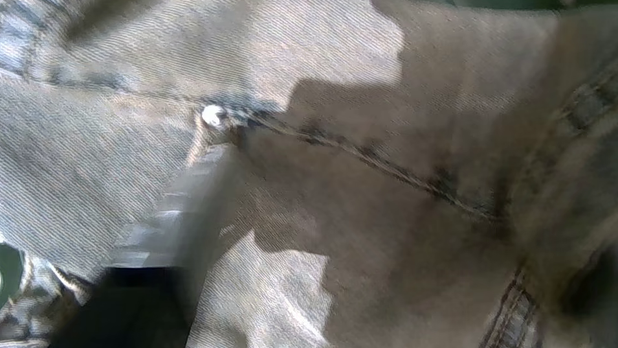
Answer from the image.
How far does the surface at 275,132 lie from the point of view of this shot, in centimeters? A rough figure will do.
Around 15 cm.
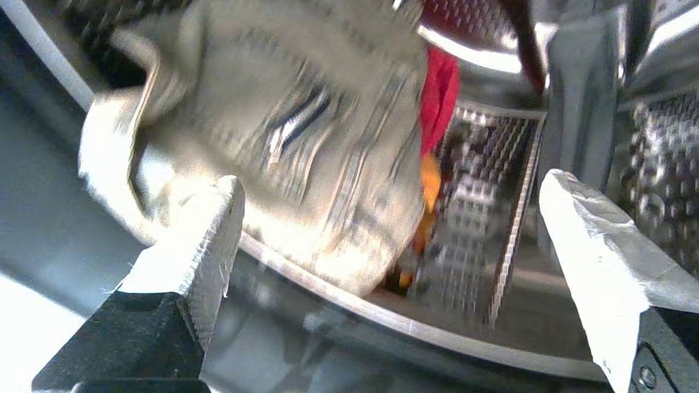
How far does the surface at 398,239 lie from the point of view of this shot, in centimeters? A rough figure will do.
Around 28 cm.
